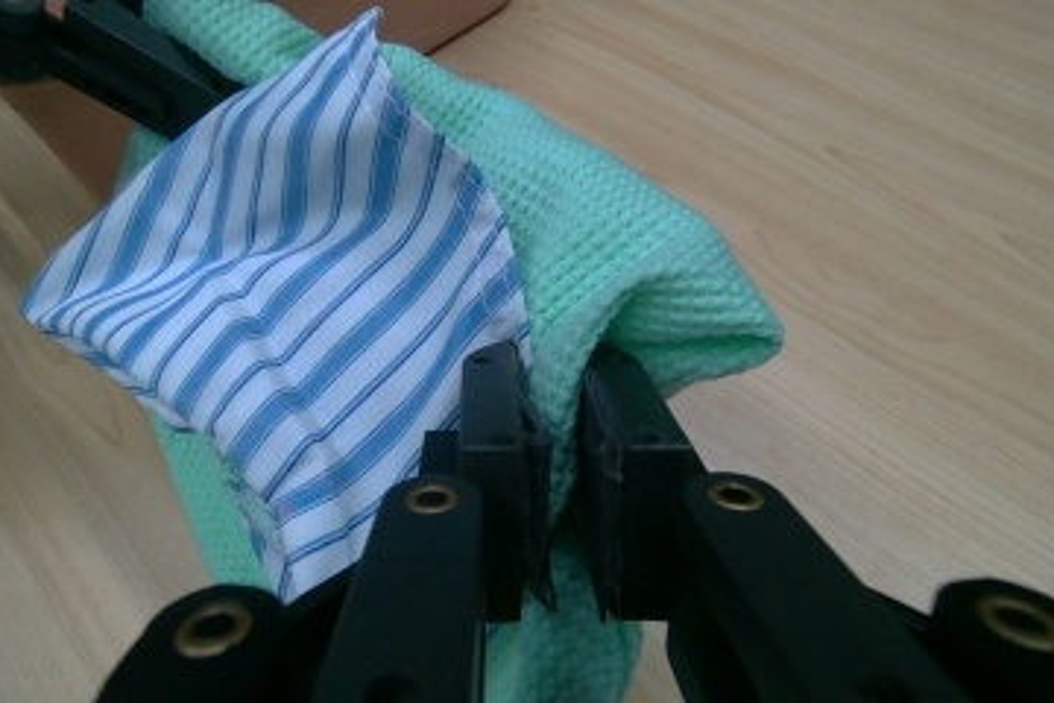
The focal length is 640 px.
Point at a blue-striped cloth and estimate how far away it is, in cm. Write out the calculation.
Location: (282, 288)
Opposite edges: (180, 427), (469, 165)
Span in the image = √((469 - 180)² + (427 - 165)²) = 390 px
True span ≈ 6.3 cm
Distance from the camera = focal length · true span / span in the image = 640 · 6.3 / 390 = 10.3 cm
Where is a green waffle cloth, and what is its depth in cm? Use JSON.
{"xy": [639, 285], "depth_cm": 8.7}
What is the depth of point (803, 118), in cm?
29.3
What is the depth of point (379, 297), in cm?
10.6
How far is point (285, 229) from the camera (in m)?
0.116
